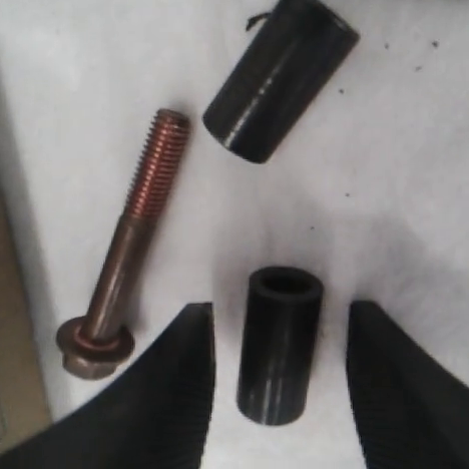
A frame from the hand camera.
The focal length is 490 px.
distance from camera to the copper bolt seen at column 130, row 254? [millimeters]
122 millimeters

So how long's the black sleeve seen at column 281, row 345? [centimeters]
3.6 centimeters

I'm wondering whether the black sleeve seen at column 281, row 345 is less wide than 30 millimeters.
Yes

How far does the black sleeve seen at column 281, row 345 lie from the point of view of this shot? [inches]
4.3 inches

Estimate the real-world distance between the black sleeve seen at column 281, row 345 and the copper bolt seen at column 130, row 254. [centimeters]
4.3 centimeters

